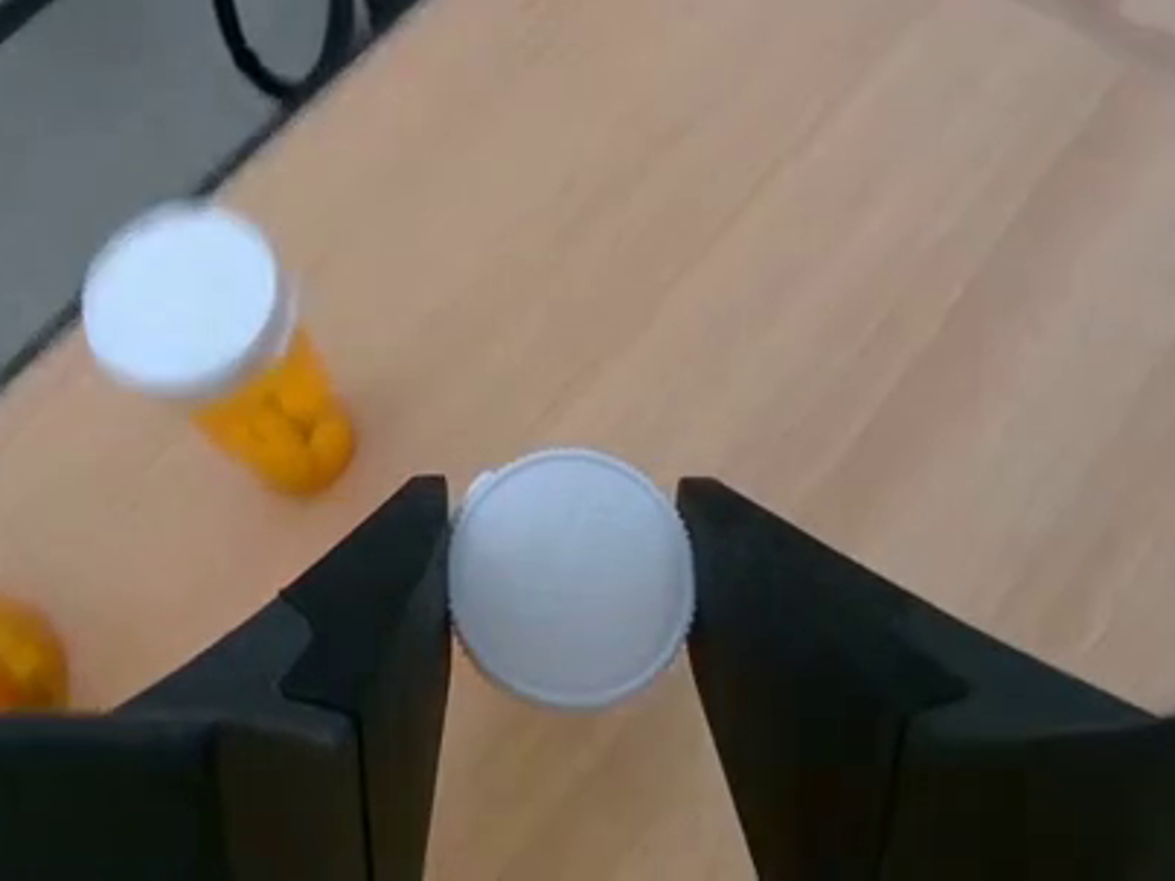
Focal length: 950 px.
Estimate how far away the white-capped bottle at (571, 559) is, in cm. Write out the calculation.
Actual span ≈ 2.5 cm
Edge pixels: (571, 449), (571, 707)
Apparent span = 707 − 449 = 258 px
Depth = focal length × actual span / apparent span = 950 × 2.5 / 258 = 9.2 cm
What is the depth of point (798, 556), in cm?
8.3
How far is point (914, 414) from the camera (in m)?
0.167
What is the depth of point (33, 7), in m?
1.428
